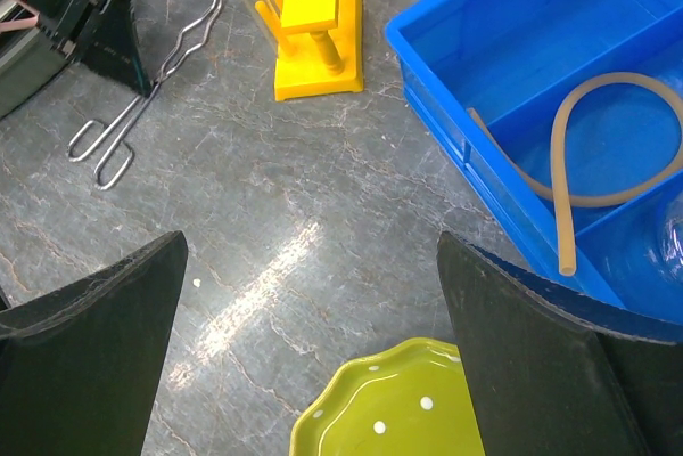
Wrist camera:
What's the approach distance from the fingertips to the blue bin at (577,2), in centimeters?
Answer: It's 25.4 centimeters.
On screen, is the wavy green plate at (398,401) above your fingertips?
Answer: No.
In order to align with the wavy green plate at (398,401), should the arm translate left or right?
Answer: The wavy green plate at (398,401)? right.
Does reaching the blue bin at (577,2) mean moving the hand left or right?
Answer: Right!
